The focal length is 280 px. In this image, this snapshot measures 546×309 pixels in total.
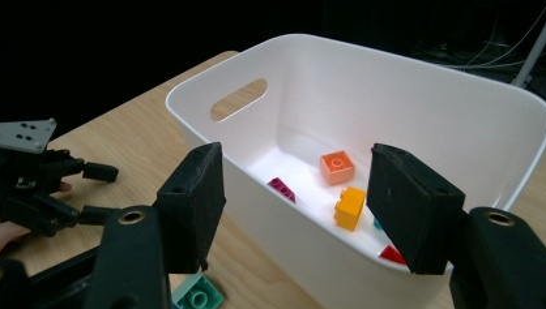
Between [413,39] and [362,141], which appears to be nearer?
[362,141]

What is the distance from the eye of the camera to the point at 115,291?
47 millimetres

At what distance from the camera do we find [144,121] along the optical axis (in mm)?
504

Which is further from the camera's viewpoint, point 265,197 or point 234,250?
point 234,250

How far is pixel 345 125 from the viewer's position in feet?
1.133

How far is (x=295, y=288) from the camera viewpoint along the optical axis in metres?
0.263

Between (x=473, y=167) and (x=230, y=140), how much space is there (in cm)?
24.6

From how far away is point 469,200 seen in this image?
26.3 cm

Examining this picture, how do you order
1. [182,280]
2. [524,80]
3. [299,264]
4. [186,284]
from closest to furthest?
[299,264] < [186,284] < [182,280] < [524,80]

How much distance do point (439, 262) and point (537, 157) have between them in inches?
5.01

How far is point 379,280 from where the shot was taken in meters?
0.136

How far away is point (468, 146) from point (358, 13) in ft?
4.178

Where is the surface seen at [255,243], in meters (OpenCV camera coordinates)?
(-0.018, 0.093, 0.296)

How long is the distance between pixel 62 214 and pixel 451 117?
1.296 ft

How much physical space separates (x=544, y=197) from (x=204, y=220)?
0.375 metres

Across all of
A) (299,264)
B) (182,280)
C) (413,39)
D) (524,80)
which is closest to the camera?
(299,264)

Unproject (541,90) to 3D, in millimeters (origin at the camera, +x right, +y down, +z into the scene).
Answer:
(1385, -331, 1455)

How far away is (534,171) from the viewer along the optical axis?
32.4 centimetres

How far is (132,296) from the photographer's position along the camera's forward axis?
46mm

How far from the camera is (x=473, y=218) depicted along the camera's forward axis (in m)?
0.066

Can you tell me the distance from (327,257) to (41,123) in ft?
1.080

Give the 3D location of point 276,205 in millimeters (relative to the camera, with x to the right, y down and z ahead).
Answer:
(2, 30, 170)

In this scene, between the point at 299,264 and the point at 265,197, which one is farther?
the point at 299,264
